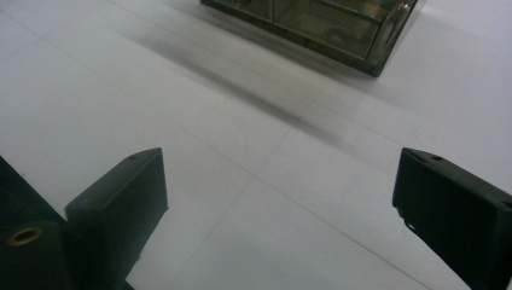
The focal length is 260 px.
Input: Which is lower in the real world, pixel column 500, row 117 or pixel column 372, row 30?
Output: pixel column 500, row 117
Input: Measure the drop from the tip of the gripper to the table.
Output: 89mm
